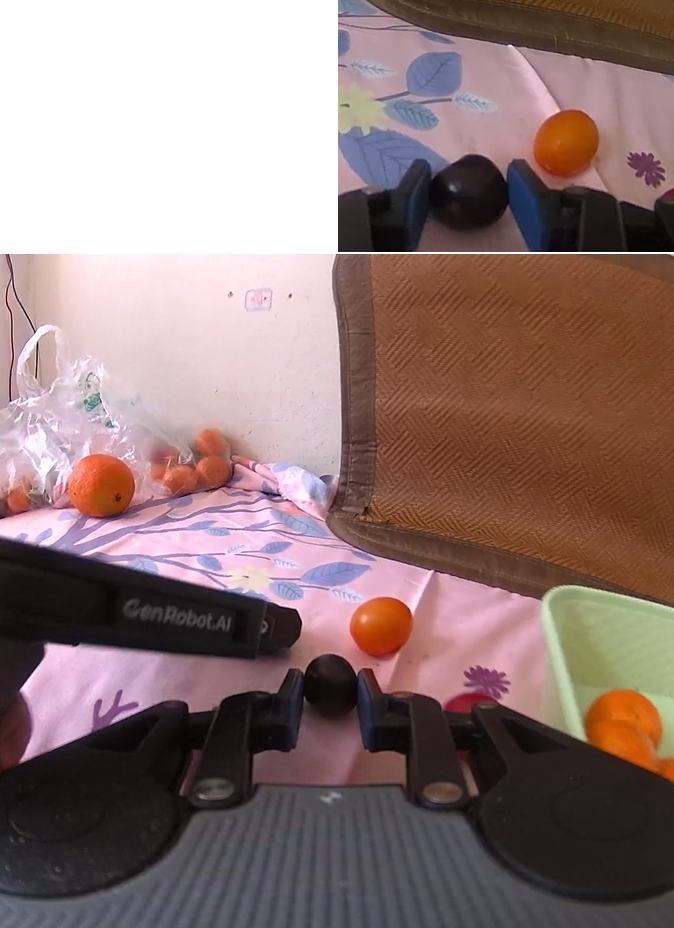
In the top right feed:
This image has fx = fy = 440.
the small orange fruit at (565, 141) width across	3 centimeters
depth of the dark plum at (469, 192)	15 centimeters
